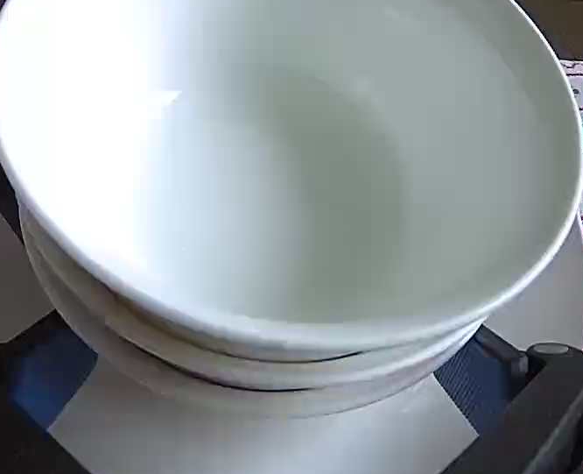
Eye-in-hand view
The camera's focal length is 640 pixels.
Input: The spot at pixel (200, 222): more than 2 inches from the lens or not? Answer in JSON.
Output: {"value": true}
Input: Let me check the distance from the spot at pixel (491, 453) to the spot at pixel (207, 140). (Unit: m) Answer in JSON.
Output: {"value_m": 0.094}
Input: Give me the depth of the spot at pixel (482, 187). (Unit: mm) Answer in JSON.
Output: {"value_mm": 123}
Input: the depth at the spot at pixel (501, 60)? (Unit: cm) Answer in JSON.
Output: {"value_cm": 12.7}
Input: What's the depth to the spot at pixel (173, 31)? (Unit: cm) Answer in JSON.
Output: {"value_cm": 13.4}
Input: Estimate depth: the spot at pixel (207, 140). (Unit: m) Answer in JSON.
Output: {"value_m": 0.140}
